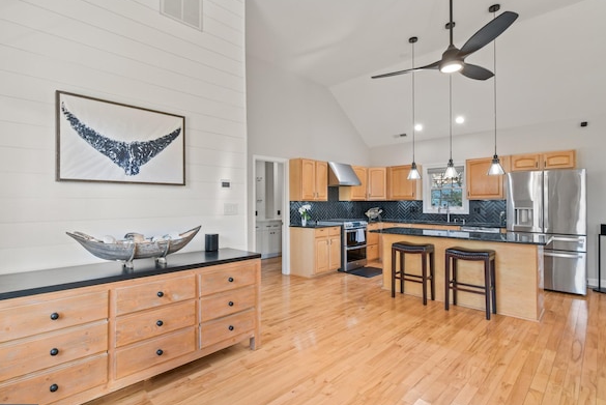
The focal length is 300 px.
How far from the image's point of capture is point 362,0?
3833 millimetres

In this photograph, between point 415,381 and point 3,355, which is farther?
point 415,381

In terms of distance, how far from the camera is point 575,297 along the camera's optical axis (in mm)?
4451

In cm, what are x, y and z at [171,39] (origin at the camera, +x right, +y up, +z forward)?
(-124, 153, 287)

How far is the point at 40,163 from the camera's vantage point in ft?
7.05

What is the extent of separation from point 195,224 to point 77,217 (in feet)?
3.16

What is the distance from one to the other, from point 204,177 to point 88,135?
3.37ft

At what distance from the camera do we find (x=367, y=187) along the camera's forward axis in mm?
7340

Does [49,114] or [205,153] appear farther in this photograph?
[205,153]

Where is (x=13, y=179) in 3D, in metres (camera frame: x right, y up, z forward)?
(-1.97, 0.15, 2.05)

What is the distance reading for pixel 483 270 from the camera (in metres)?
3.92

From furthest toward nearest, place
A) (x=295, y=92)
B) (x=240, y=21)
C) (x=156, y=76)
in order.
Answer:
1. (x=295, y=92)
2. (x=240, y=21)
3. (x=156, y=76)

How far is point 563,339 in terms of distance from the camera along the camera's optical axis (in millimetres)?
3056

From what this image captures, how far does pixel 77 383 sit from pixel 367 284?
162 inches

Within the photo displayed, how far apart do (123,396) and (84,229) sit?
1256mm

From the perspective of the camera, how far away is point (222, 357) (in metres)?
2.67

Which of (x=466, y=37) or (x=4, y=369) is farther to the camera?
(x=466, y=37)

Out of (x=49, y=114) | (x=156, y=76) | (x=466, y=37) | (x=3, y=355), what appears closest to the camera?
(x=3, y=355)

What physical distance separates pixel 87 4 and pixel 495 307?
17.1 ft

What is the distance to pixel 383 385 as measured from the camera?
2.27m

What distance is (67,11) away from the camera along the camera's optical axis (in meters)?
2.30

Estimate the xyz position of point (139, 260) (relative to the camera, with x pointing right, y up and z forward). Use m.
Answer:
(-1.34, -0.48, 2.46)

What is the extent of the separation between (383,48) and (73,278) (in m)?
5.14
